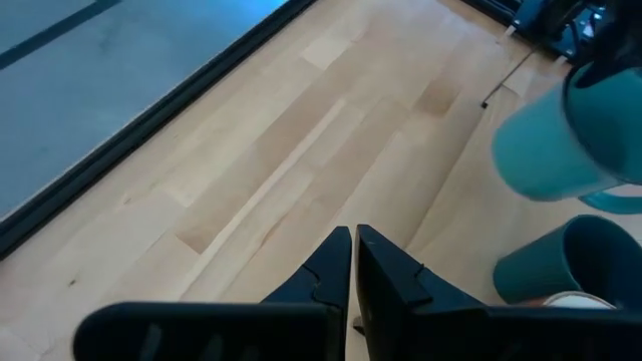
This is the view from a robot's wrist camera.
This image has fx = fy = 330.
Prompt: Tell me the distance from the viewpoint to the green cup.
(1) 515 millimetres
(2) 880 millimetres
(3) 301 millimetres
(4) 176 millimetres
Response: 3

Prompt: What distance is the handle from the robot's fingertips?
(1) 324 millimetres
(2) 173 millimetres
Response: 1

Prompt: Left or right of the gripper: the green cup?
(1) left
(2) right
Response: 2

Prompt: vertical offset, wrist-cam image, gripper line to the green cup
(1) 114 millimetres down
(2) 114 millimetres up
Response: 1

